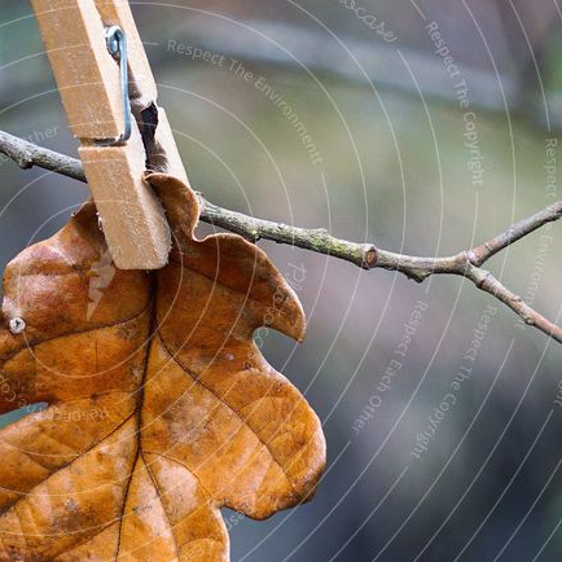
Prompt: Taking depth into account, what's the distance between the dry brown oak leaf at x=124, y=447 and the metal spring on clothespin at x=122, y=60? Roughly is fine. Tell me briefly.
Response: Around 8 cm.

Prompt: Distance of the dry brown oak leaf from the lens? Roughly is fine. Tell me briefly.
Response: Close to 36 cm.

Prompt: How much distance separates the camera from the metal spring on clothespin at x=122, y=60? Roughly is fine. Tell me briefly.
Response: 33 cm.

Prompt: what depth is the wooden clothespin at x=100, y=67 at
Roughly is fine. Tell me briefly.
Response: 32 cm, roughly.

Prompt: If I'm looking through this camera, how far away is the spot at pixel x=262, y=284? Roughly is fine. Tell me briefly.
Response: Maybe 33 cm.

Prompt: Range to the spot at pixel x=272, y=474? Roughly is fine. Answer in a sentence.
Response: It's about 34 cm away.

